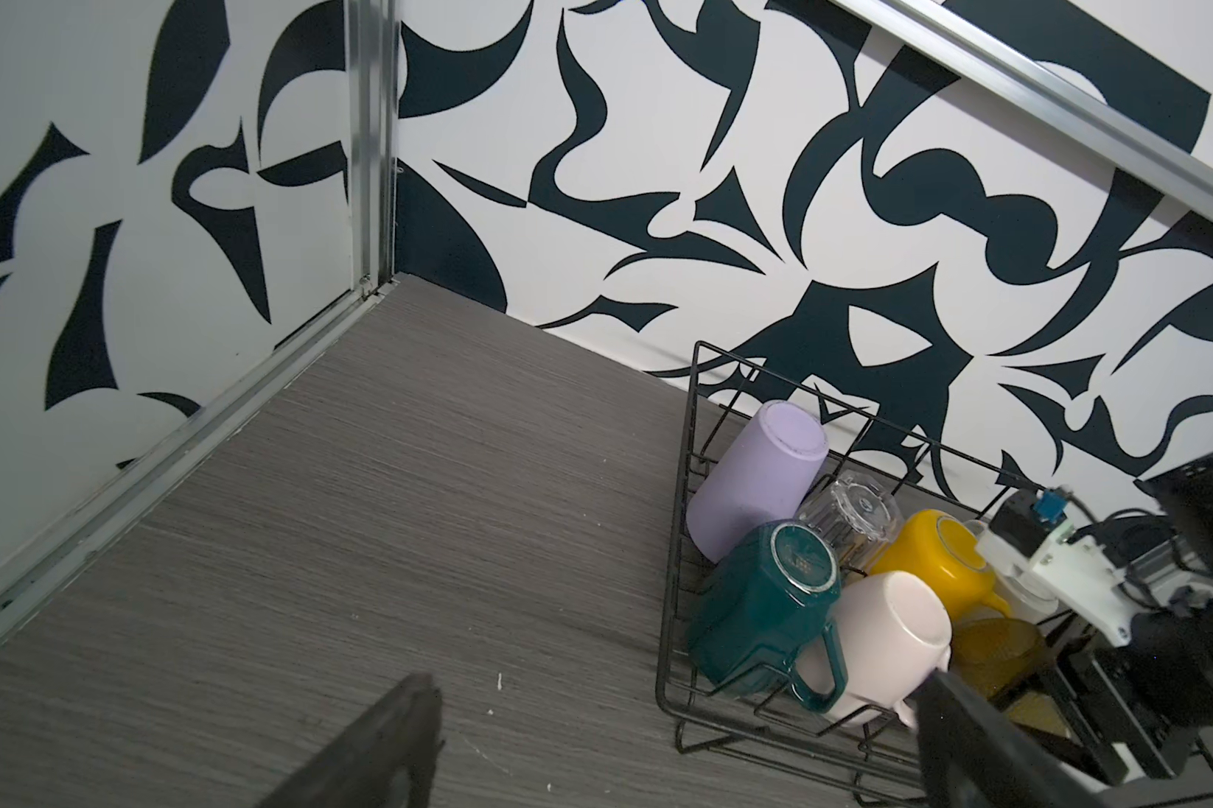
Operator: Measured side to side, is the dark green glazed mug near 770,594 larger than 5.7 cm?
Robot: Yes
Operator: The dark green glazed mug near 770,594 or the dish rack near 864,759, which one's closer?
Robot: The dark green glazed mug
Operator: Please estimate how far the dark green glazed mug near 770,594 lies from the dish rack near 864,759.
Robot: 18.8 cm
